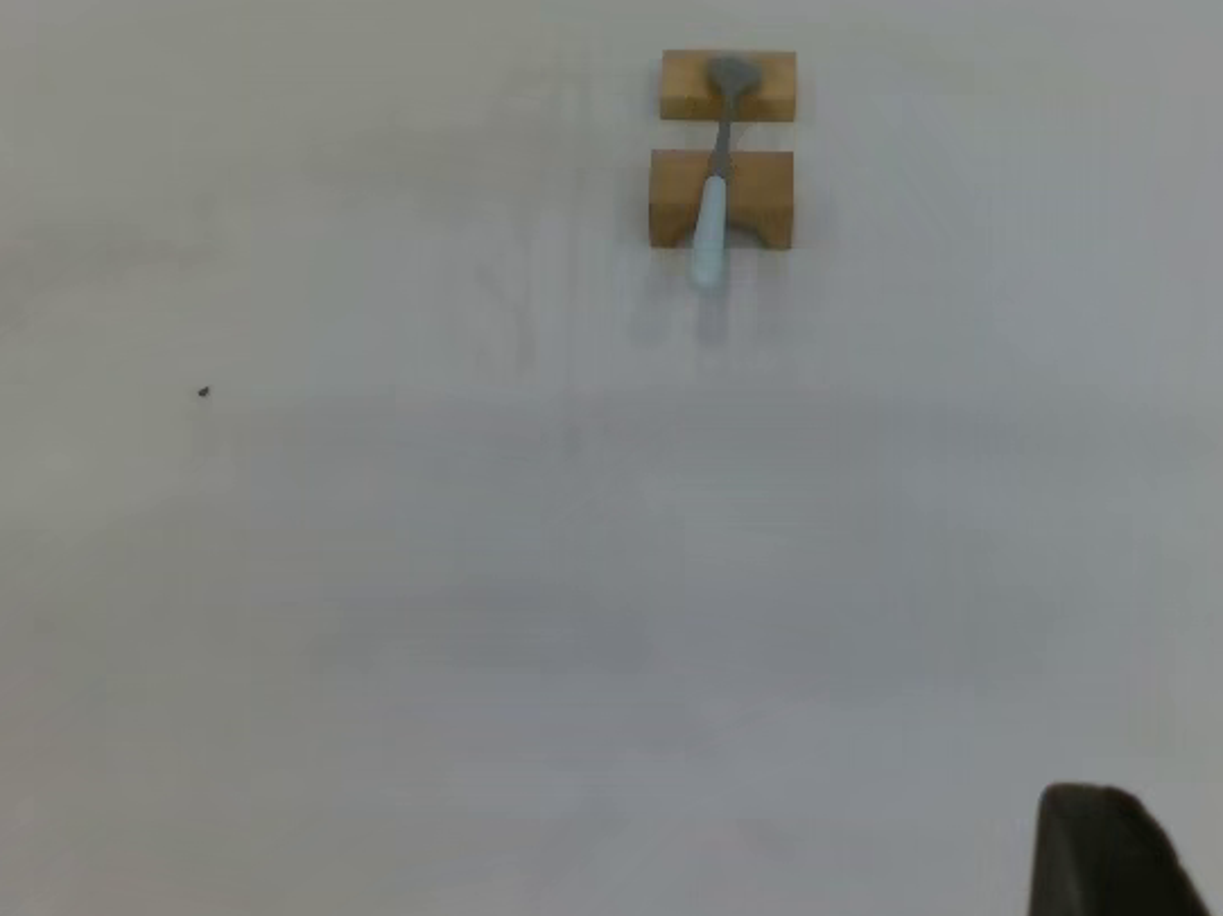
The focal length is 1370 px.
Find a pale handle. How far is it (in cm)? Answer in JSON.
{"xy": [708, 261], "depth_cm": 56.2}
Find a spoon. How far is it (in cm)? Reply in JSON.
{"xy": [733, 75], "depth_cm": 62.7}
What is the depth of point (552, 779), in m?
0.476
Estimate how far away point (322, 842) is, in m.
0.466
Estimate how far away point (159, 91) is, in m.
0.642
